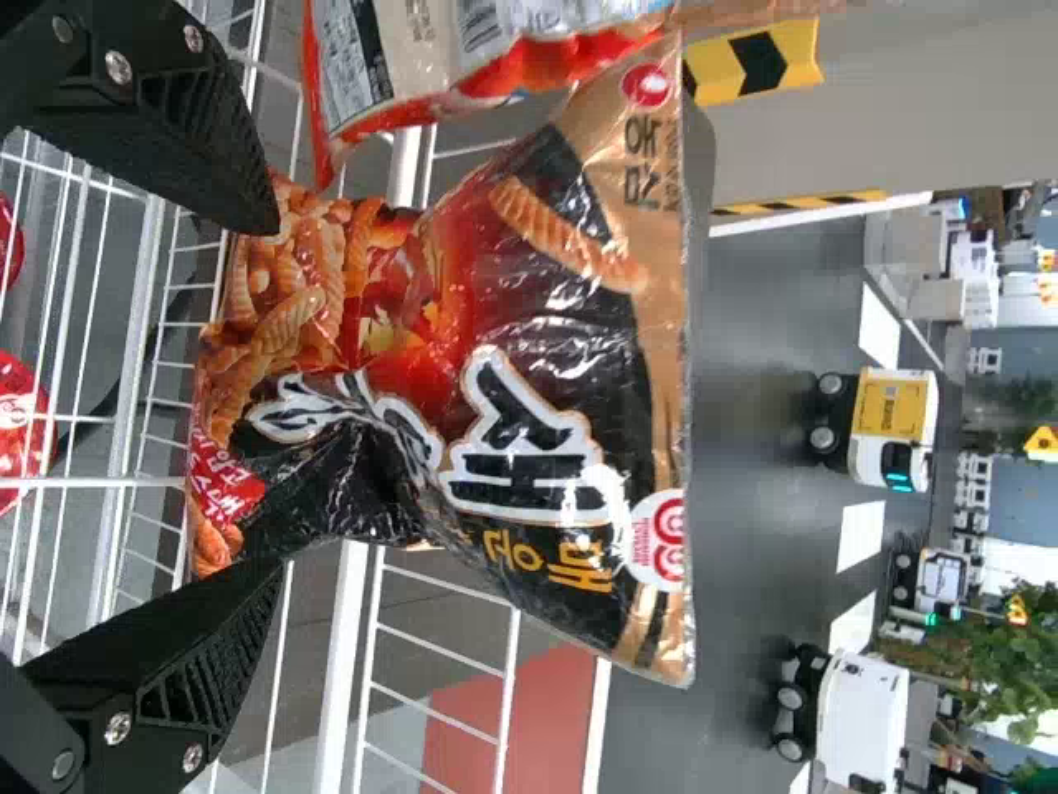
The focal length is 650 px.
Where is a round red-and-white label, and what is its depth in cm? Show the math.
Location: (645, 83)
Edges: (633, 100), (663, 69)
Size in pixels = √((663 − 633)² + (100 − 69)²) = 43 px
Real size ≈ 1.1 cm
Distance from the camera = focal length × real size ÷ size in pixels = 650 × 1.1 ÷ 43 = 16.6 cm
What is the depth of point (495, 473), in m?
0.16
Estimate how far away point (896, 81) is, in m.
1.30
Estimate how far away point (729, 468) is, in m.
3.34
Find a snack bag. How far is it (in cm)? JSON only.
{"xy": [453, 376], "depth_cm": 16.4}
